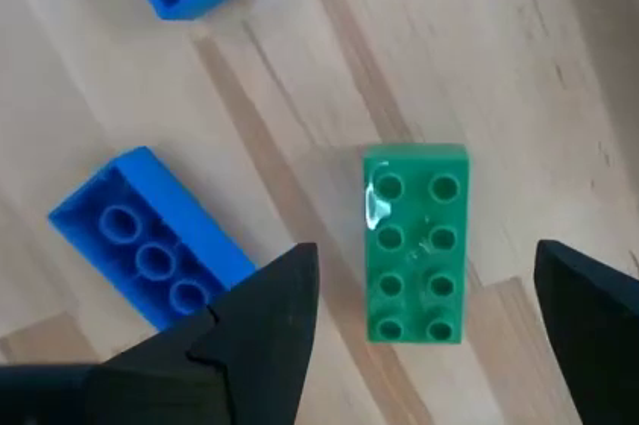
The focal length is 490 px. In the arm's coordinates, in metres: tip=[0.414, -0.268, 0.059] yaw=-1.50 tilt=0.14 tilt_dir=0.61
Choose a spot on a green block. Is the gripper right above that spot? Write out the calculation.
Green block: at (415, 245)
Where the gripper would land: (430, 209)
Error right in the picture: about -0.004 m
Error up in the picture: about -0.012 m
Picture right, in the arm's axes = (cos(yaw), sin(yaw)) = (cos(-1.50), sin(-1.50)) = (0.071, -0.997)
Picture up, in the arm's axes = (-sin(yaw), cos(yaw)) = (0.997, 0.071)
Move = error right * picture right + error up * picture up = -0.004 * (0.071, -0.997) + (-0.012) * (0.997, 0.071) = (-0.012, 0.003) m
Target = tip + move = (0.414, -0.268) + (-0.012, 0.003) = (0.402, -0.265) m
Length of the move = sqrt((-0.012)^2 + 0.003^2) = 0.012 m
Lined up (within 0.02 m)? 0.012 < 0.02, so yes
